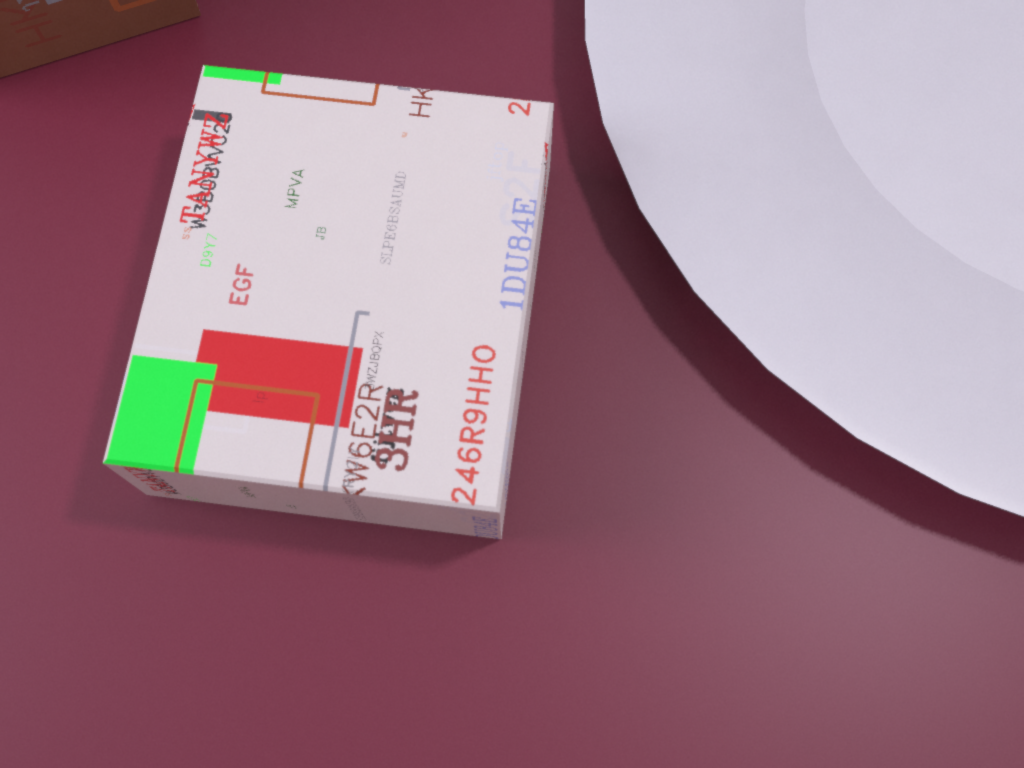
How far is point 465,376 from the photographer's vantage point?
0.215 metres

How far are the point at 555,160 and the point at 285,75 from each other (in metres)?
0.065

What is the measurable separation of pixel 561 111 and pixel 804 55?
0.060m

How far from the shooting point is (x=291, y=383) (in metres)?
0.214

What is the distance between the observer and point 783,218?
24.4 cm

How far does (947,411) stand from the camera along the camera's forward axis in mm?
228

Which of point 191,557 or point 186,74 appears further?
point 186,74

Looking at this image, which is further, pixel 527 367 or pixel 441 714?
pixel 527 367

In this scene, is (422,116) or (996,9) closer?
(422,116)

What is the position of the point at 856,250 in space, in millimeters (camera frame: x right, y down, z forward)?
(76, -29, 244)

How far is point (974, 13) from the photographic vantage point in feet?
0.886

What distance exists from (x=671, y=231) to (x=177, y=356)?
4.16 inches

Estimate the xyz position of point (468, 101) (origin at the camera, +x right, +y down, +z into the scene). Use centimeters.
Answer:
(-0.9, -6.0, 23.4)

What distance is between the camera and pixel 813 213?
0.246 m

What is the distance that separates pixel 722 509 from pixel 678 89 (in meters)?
0.096

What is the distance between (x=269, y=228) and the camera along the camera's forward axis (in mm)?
225

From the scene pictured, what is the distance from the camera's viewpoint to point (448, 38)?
0.273 metres

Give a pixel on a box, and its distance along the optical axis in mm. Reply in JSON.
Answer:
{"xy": [339, 303], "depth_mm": 220}
